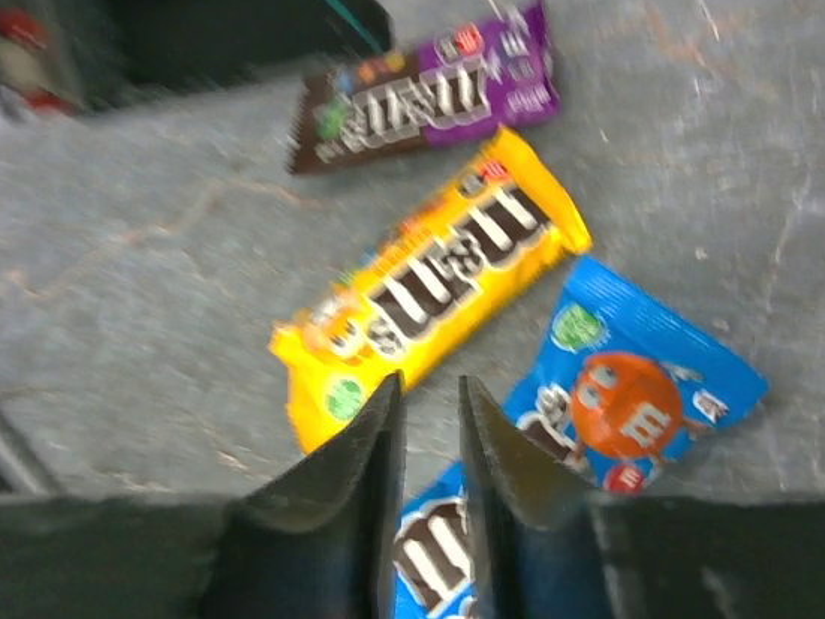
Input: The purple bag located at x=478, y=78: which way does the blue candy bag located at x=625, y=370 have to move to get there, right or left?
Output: left
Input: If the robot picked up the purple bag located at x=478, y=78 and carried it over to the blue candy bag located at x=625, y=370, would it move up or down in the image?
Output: down
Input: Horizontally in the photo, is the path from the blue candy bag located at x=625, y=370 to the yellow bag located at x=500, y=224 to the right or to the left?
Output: left
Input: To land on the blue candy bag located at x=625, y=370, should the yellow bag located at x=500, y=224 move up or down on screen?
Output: down
